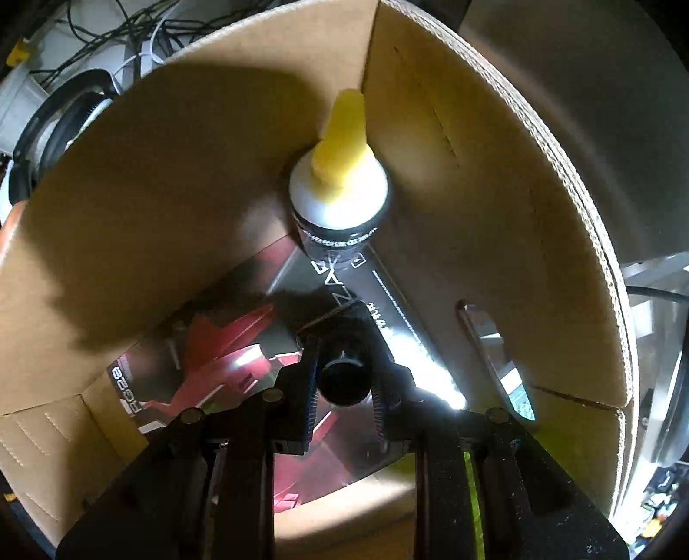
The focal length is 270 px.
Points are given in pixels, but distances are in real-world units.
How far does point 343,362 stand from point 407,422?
0.043m

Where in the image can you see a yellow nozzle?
(339, 188)

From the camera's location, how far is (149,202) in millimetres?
89

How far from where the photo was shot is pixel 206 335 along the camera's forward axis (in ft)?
0.571

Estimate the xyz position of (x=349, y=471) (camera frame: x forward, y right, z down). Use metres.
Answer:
(0.169, 0.004, 0.148)

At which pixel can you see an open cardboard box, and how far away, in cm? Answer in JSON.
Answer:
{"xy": [171, 170], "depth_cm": 8.3}

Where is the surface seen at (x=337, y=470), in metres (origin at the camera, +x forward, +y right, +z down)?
(0.168, -0.005, 0.146)

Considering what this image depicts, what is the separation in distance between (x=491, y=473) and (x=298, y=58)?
0.138 metres

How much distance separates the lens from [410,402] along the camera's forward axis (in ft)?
0.247

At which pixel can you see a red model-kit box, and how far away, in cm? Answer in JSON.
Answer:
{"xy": [224, 345], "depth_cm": 17.4}

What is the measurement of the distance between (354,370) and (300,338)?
0.070 metres

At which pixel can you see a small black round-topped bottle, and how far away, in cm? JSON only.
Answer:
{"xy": [345, 381], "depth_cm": 10.8}

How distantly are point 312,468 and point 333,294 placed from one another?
13.6 centimetres

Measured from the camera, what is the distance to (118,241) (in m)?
0.092

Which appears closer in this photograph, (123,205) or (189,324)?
(123,205)

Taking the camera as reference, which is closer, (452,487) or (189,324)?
(452,487)

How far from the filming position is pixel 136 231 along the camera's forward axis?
9.6 cm

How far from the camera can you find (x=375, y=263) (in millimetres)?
184

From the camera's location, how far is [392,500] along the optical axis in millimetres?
173

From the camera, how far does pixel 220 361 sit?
0.565 ft
